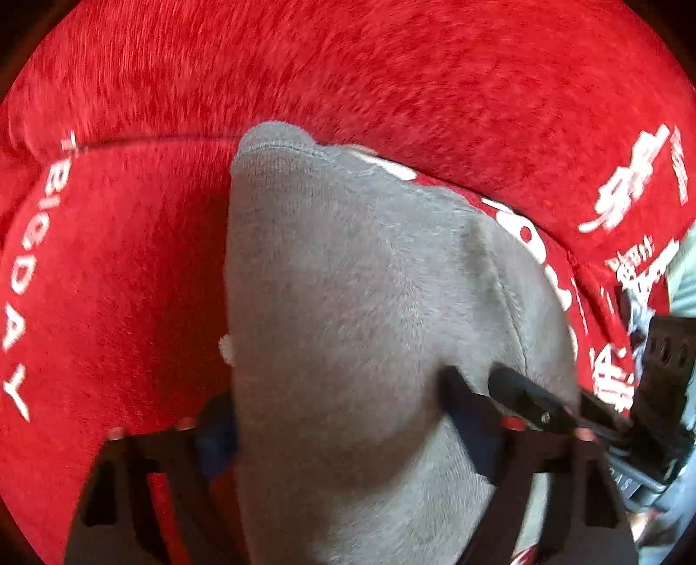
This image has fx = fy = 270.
Input: More than 5 cm between the camera and pixel (338, 380)? (Y/N)
Output: Y.
Input: What's the distance from my viewpoint to pixel (297, 386) (centimetres)?
Output: 8.5
Input: Depth check: which is nearer the camera, pixel (395, 146) or pixel (440, 366)?
Output: pixel (440, 366)
Input: depth of pixel (462, 413)
(in centimetres)
Output: 8.7
Input: distance from pixel (440, 366) to pixel (414, 390) (centimetres)?
Output: 2.0
Input: Pixel (202, 281): how much farther than pixel (414, 390) (centimetres)?
Output: 2.5
Input: what's the real distance pixel (338, 380) to pixel (297, 386)
(in centimetres)
Output: 1.4
Input: How far are pixel (202, 281) and pixel (462, 413) from each other (centimetres)?
Output: 13.3
